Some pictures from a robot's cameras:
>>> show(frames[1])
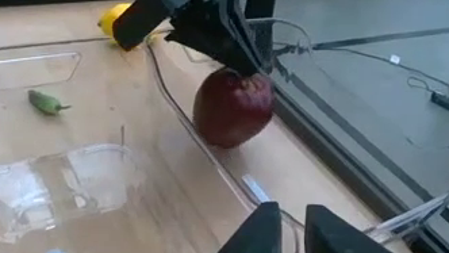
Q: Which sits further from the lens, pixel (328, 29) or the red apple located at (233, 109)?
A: The more distant is pixel (328, 29).
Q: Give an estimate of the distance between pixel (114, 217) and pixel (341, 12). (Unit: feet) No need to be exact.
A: Close to 10 feet.
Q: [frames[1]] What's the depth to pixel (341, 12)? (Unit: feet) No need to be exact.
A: 11 feet from the camera.
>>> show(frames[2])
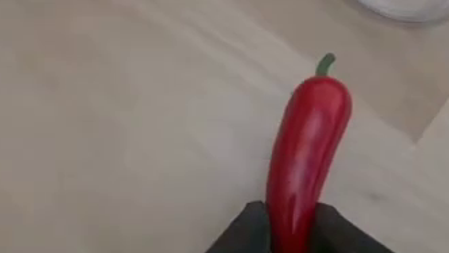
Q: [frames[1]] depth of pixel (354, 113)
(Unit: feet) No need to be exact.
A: Around 7 feet.
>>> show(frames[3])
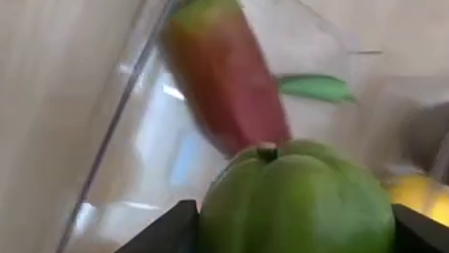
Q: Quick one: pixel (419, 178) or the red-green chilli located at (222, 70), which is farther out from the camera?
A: Probably pixel (419, 178).
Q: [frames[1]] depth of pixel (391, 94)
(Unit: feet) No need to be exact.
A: Roughly 8 feet from the viewpoint.
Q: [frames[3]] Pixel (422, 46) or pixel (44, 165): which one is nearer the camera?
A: Pixel (44, 165), I think.
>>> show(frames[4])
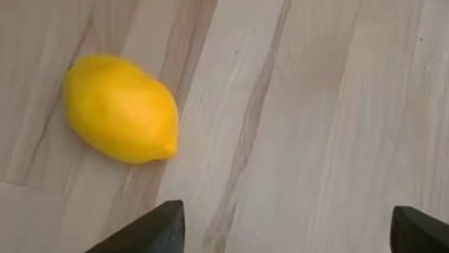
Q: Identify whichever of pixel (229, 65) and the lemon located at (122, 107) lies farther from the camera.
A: Pixel (229, 65) is farther.
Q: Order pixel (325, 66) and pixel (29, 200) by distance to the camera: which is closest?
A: Pixel (29, 200) is the nearer one.
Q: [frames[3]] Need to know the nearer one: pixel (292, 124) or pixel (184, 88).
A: Pixel (184, 88) is closer to the camera.
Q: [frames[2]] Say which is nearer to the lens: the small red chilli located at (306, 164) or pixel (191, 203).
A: The small red chilli located at (306, 164) sits closer.
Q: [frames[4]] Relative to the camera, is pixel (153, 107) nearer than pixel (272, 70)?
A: Yes
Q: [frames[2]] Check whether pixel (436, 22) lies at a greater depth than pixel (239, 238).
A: Yes
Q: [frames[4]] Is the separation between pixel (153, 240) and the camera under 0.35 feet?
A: Yes
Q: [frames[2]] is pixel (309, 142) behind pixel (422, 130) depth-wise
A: No
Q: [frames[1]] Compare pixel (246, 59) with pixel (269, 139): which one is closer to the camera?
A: Closer: pixel (246, 59)
